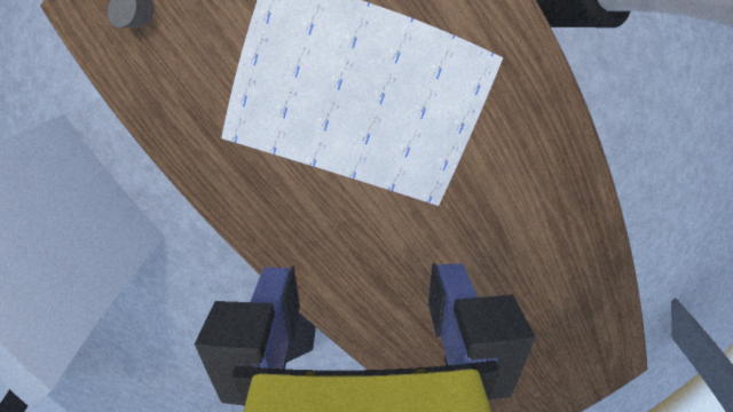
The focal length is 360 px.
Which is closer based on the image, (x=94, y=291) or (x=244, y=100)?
(x=244, y=100)

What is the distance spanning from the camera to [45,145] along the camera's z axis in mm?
1095

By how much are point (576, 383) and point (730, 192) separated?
2.185 m

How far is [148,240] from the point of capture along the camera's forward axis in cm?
143.9

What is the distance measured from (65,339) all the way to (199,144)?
1023 millimetres

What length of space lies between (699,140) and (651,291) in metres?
1.049

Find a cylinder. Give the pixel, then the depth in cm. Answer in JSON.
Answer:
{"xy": [129, 13], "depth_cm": 31.0}

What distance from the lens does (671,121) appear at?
4.406 feet

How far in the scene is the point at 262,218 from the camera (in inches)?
18.71

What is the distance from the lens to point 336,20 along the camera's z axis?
369 millimetres

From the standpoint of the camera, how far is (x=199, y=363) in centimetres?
196.8

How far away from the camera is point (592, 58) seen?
48.60 inches

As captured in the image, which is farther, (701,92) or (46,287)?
(701,92)

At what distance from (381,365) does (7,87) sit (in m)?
2.240

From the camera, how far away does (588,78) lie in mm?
1273

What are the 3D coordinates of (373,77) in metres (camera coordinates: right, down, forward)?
(0.009, -0.150, 0.399)

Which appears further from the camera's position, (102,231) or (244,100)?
(102,231)

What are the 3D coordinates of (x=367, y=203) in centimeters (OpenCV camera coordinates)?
(0.1, -0.4, 46.9)
